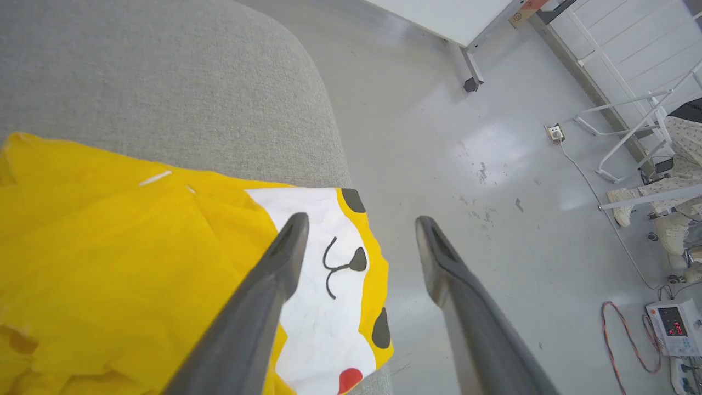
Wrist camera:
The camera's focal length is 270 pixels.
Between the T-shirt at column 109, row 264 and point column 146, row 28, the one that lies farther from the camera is point column 146, row 28.
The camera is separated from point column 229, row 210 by 6.2 in.
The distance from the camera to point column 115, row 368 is 3.9 in.
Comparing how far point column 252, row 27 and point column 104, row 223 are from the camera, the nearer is point column 104, row 223.
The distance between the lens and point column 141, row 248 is 4.5 in.
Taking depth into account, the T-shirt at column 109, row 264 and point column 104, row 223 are 0.8 in apart.
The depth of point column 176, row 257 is 4.8 in.
